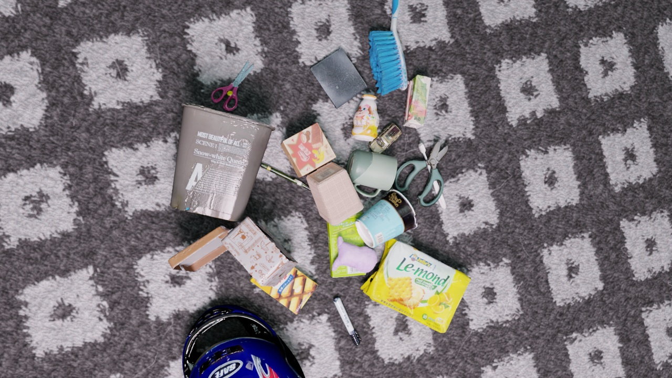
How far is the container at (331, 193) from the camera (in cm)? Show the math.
Endpoints: (319, 167), (345, 219)
Real size ≈ 13.6 cm
Size in pixels = √((345 - 319)² + (219 - 167)²) = 58 px
Focal length ≈ 480 px
Depth = focal length × real size / size in pixels = 480 × 13.6 / 58 = 112.6 cm
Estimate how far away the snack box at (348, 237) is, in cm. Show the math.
Endpoints: (358, 212), (363, 275)
Real size ≈ 15.4 cm
Size in pixels = √((363 - 358)² + (275 - 212)²) = 63 px
Depth = focal length × real size / size in pixels = 480 × 15.4 / 63 = 117.3 cm
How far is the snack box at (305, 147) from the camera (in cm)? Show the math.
Endpoints: (289, 161), (327, 140)
Real size ≈ 10.3 cm
Size in pixels = √((327 - 289)² + (161 - 140)²) = 43 px
Depth = focal length × real size / size in pixels = 480 × 10.3 / 43 = 115.0 cm
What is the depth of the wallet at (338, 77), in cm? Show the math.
Endpoints: (325, 56), (352, 98)
Real size ≈ 12.1 cm
Size in pixels = √((352 - 325)² + (98 - 56)²) = 50 px
Depth = focal length × real size / size in pixels = 480 × 12.1 / 50 = 116.2 cm
